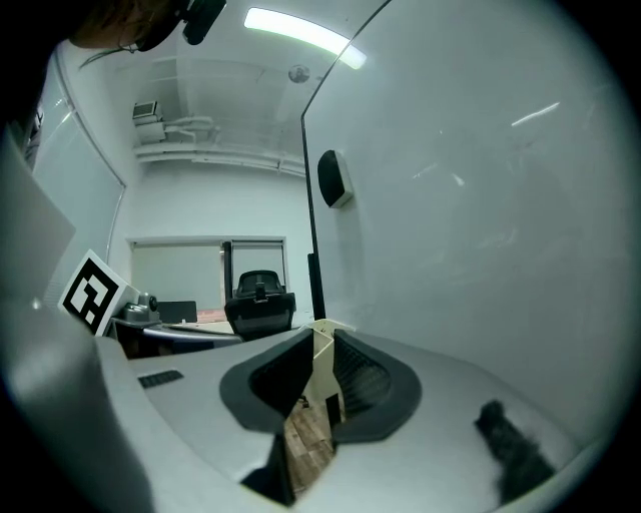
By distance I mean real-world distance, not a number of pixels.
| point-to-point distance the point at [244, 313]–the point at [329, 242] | 39.2 inches |
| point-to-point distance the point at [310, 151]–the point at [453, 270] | 18.3 inches |
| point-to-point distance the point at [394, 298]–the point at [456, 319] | 3.2 inches |
